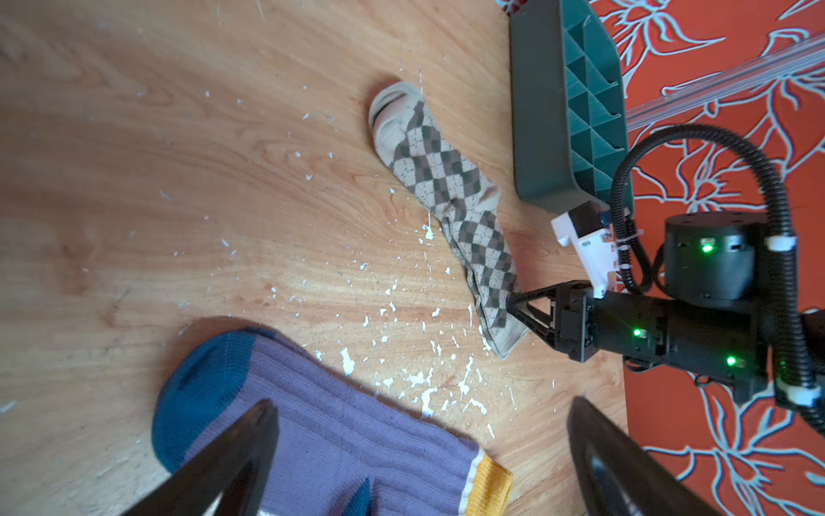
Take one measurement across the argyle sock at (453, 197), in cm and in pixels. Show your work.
Physical size ≈ 25.7 cm
Endpoints: (389, 87), (509, 294)
Apparent size = √((509 − 389)² + (294 − 87)²) = 239 px
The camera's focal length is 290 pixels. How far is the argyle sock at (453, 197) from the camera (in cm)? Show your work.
Depth = focal length × physical size ÷ apparent size = 290 × 25.7 ÷ 239 = 31.2 cm
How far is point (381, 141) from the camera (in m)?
0.265
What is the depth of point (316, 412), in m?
0.205
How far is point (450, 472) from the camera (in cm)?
27.2
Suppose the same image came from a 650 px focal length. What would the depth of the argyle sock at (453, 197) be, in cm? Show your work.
Depth = focal length × physical size ÷ apparent size = 650 × 25.7 ÷ 239 = 69.9 cm
